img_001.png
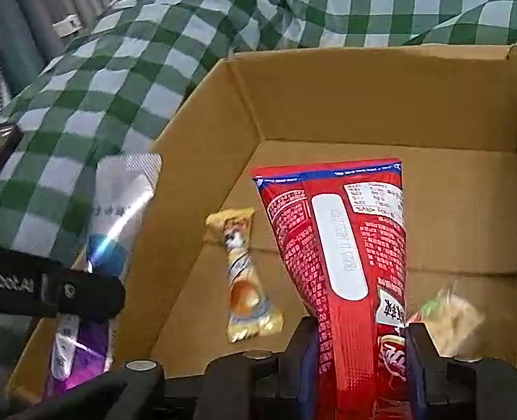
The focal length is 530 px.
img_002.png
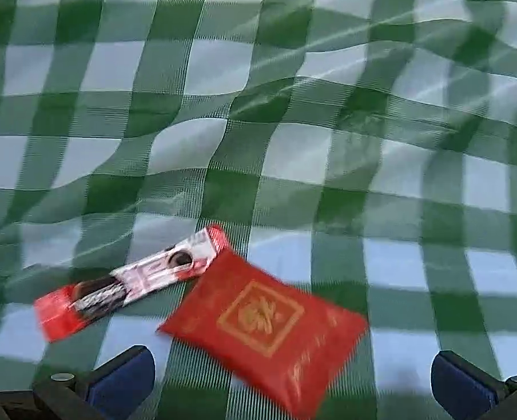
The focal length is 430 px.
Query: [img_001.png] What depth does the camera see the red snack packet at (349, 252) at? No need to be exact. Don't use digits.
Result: six inches
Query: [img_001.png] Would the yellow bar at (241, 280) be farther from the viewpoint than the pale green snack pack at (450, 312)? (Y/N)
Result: Y
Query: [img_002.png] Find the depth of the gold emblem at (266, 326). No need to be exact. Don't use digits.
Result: seven inches
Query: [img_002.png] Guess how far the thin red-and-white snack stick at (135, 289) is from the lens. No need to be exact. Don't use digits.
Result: eight inches
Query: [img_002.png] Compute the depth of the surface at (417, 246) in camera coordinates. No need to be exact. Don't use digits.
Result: eight inches
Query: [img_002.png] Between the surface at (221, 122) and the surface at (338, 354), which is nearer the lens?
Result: the surface at (338, 354)
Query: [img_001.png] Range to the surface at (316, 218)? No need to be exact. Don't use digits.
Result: six inches
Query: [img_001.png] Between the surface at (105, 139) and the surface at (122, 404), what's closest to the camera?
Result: the surface at (122, 404)
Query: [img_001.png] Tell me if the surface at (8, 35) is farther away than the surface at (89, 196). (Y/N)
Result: Y
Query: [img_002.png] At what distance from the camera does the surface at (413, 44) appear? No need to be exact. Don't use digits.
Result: eight inches
